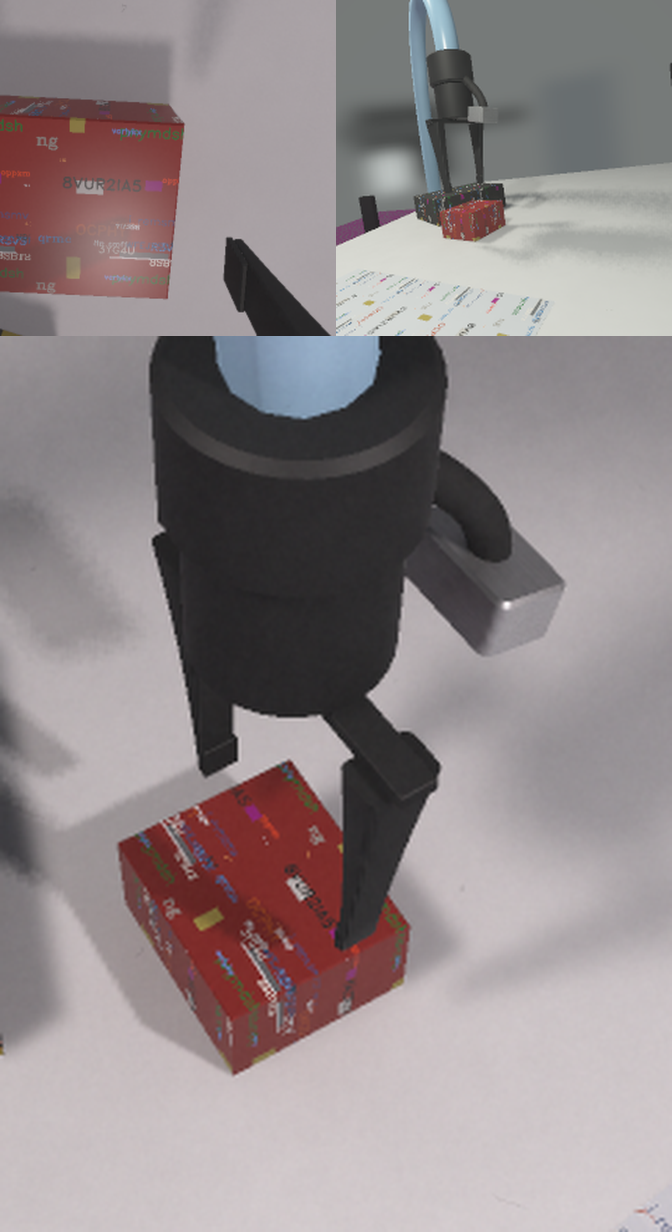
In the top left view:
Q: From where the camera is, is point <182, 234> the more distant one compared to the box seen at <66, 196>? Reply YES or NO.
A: YES
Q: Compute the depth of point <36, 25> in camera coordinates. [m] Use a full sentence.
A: From the viewpoint of this photo, point <36, 25> is 0.165 m away.
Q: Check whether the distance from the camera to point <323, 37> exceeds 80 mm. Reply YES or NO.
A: YES
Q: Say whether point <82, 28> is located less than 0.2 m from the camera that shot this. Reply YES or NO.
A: YES
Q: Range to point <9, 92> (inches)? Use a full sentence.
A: From where the picture was taken, point <9, 92> is about 6.8 in away.
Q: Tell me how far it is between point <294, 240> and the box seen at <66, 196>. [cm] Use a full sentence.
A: In the real scene, point <294, 240> and the box seen at <66, 196> are separated by 13.3 cm, point to point.
